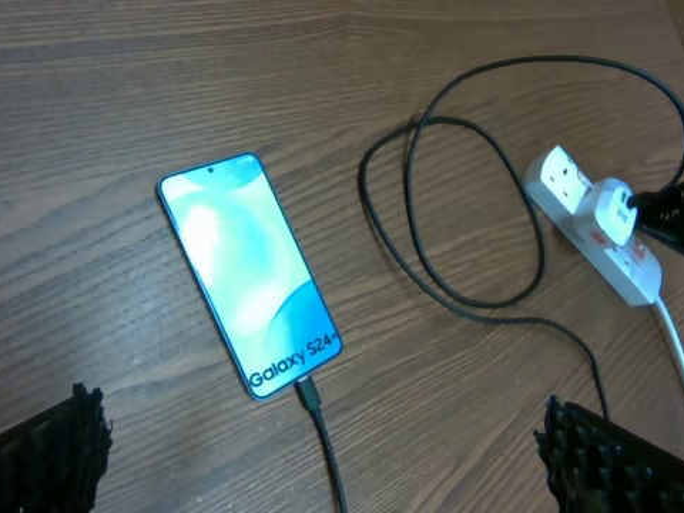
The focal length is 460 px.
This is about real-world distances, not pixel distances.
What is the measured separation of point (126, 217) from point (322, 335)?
15.1 centimetres

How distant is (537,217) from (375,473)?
30.0 centimetres

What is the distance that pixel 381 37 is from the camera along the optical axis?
42.6 cm

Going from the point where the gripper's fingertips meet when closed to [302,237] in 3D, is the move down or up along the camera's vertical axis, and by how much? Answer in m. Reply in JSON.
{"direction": "up", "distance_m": 0.048}

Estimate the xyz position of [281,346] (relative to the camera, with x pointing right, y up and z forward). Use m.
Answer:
(-0.041, -0.061, 0.309)

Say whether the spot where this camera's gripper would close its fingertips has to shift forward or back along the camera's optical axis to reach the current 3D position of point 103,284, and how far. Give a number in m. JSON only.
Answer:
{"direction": "forward", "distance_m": 0.177}

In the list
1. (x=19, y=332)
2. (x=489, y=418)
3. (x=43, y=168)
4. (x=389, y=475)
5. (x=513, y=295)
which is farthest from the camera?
(x=513, y=295)

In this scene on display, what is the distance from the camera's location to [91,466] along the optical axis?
89 mm

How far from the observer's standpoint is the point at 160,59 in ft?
1.043

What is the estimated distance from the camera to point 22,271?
0.828ft

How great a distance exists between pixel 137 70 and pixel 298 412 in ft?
0.842

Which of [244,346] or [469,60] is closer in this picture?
[244,346]

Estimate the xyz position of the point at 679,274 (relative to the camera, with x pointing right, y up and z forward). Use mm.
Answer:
(431, -23, 599)

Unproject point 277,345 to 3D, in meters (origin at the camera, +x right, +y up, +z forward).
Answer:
(-0.043, -0.059, 0.308)

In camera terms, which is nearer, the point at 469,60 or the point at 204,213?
the point at 204,213

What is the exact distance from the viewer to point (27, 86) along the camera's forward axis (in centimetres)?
27.3

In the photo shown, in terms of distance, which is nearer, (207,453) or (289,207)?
(207,453)

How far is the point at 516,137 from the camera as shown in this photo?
0.492 metres

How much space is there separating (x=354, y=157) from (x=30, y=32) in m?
0.235

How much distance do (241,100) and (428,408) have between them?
27.7 centimetres

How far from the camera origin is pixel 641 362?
1.711ft

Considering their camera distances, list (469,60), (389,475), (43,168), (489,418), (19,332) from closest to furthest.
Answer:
1. (19,332)
2. (43,168)
3. (389,475)
4. (489,418)
5. (469,60)

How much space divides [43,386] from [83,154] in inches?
5.46

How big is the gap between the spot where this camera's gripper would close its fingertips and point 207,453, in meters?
0.220

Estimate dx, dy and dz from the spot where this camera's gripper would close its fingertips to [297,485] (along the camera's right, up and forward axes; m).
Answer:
(-0.026, -0.117, 0.209)

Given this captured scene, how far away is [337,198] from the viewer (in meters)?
0.365

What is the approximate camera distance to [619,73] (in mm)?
630
